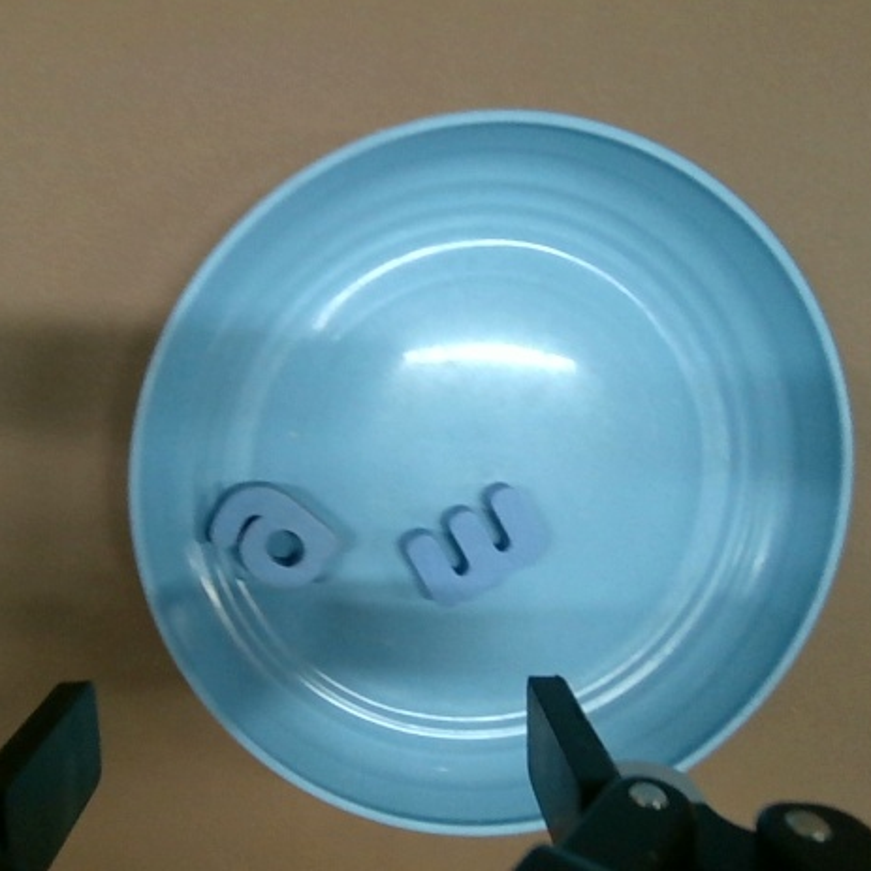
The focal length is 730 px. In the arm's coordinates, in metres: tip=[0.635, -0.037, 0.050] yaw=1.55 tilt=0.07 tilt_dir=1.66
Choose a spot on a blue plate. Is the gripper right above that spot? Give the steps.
Blue plate: at (527, 301)
Spot straight below the gripper: (310, 609)
Gap right in the image ≈ 0.064 m
Gap up in the image ≈ 0.087 m
Image right, in the arm's axes = (cos(yaw), sin(yaw)) = (cos(1.55), sin(1.55)) = (0.021, 1.000)
Image up, in the arm's axes = (-sin(yaw), cos(yaw)) = (-1.000, 0.021)
Move = gap right * image right + gap up * image up = 0.064 * (0.021, 1.000) + 0.087 * (-1.000, 0.021) = (-0.086, 0.066) m
Target = tip + move = (0.635, -0.037) + (-0.086, 0.066) = (0.549, 0.029) m
Distance to move = sqrt((-0.086)^2 + 0.066^2) = 0.108 m
Lined up (within 0.02 m)? 0.108 >= 0.02, so no
